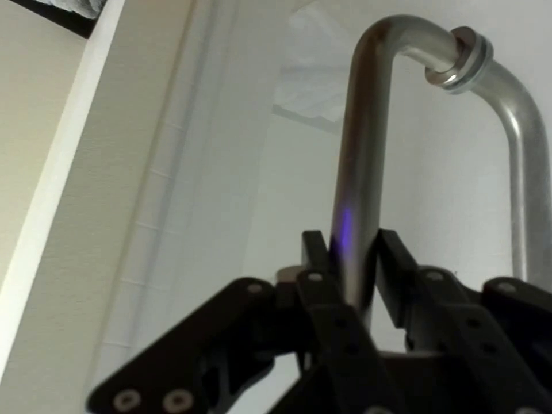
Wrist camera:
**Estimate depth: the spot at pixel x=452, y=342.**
Somewhere near 98 millimetres.

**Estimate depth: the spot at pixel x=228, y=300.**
Somewhere near 114 millimetres.

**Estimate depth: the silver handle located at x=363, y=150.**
Somewhere near 165 millimetres.

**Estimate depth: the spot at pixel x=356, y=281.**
Somewhere near 152 millimetres.

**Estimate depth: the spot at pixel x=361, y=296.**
Somewhere near 152 millimetres.

